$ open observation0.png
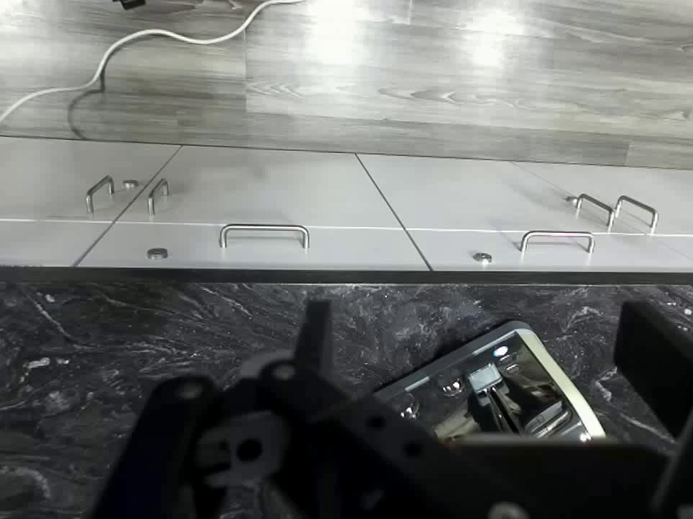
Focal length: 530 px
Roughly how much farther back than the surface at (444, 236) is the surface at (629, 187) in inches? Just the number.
15.7
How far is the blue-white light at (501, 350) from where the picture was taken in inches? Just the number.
22.9
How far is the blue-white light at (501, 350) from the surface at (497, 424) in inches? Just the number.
3.2
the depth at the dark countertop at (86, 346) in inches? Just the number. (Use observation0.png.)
21.9
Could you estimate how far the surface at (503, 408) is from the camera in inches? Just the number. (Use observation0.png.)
21.5
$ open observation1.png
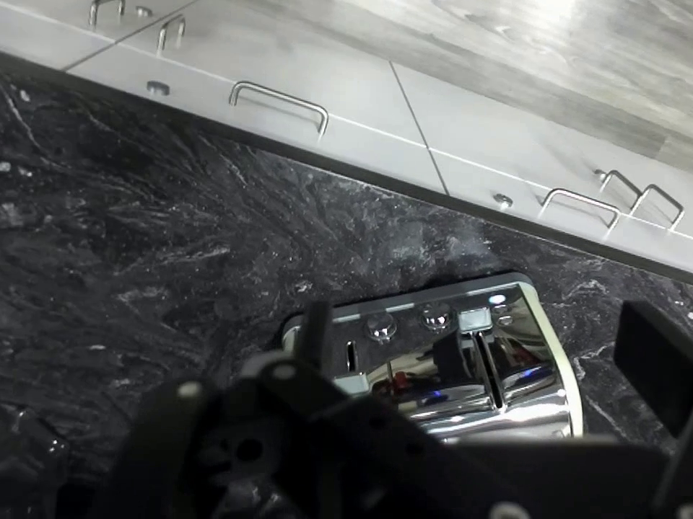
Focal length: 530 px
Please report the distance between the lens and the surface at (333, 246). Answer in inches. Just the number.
21.0
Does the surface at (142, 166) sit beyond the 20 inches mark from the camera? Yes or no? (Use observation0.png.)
Yes
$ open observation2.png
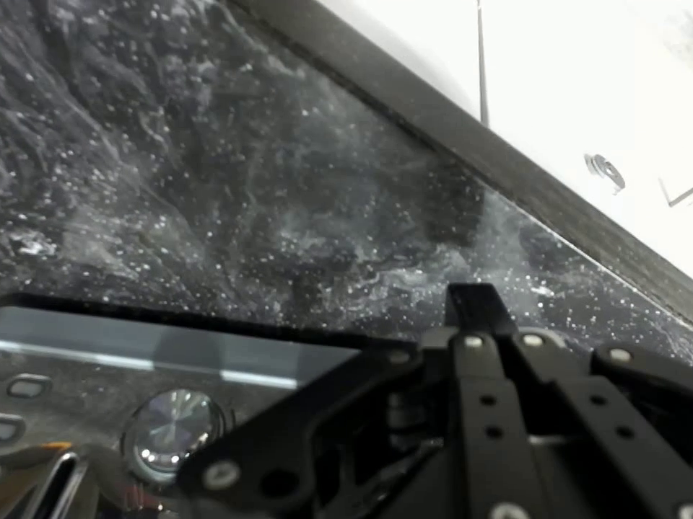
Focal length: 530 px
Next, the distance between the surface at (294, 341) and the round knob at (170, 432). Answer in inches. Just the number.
2.5
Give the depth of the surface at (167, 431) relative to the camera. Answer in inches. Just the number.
7.1
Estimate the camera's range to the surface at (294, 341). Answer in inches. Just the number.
9.0
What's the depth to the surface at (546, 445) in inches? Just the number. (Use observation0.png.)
3.7
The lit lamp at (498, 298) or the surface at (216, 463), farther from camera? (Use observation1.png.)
lit lamp at (498, 298)
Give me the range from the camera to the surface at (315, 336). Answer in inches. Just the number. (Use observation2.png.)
8.8
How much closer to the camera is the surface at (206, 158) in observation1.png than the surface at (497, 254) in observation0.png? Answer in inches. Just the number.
8.6
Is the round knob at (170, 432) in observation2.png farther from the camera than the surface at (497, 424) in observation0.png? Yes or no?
No
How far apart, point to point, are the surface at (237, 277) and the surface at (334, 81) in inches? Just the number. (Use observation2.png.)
3.6
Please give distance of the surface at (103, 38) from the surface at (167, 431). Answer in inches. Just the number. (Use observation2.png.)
4.8
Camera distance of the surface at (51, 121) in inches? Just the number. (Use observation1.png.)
18.3
